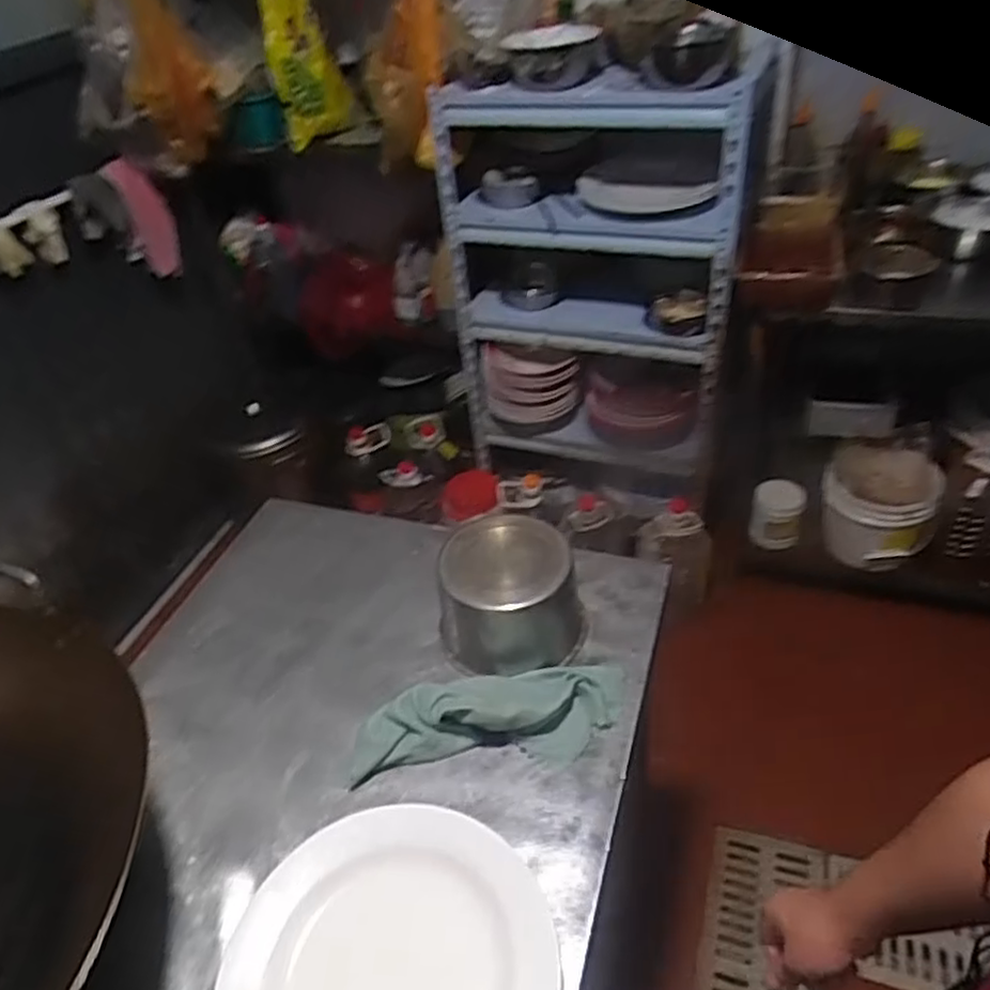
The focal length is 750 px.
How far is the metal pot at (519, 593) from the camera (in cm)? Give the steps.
Edges: (509, 514), (509, 674)
Actual size: about 18.6 cm
Size in the image = 674 - 514 = 160 px
Distance from the camera = focal length * actual size / size in the image = 750 * 18.6 / 160 = 87.2 cm
